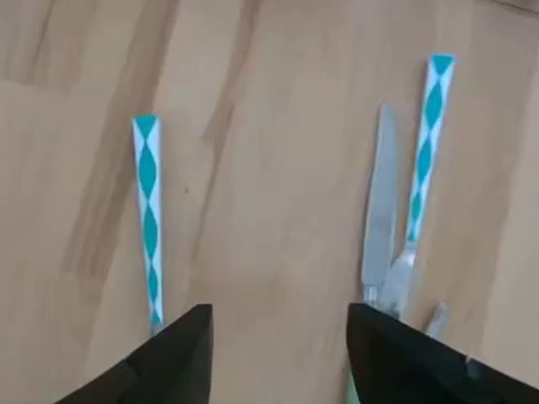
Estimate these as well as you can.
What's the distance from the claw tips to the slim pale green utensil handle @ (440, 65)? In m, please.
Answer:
0.242
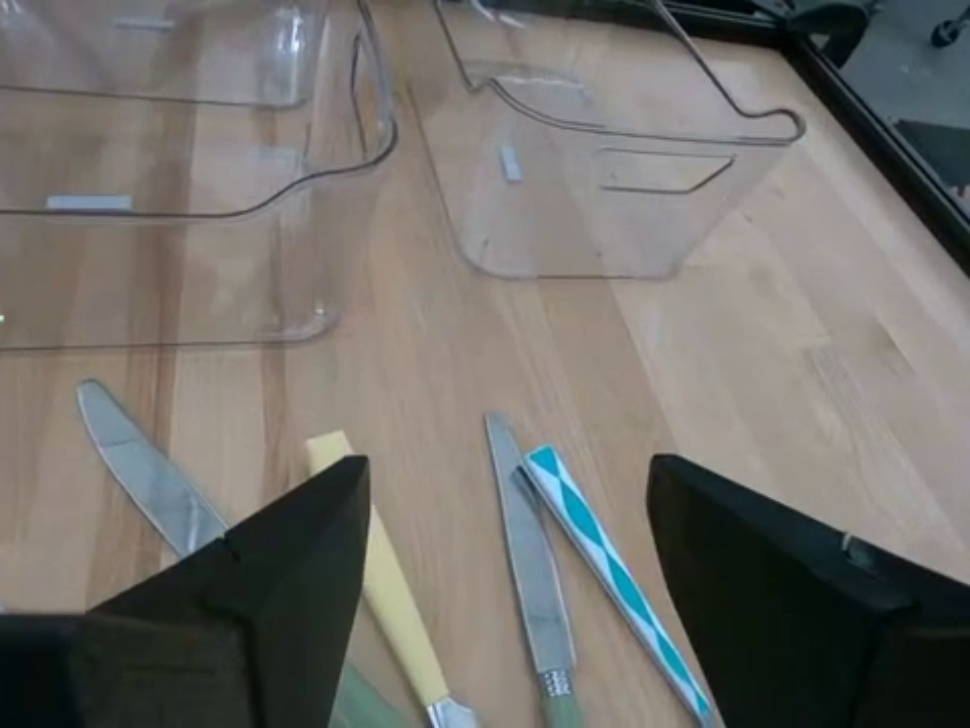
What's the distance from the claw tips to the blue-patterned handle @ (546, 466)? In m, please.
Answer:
0.181
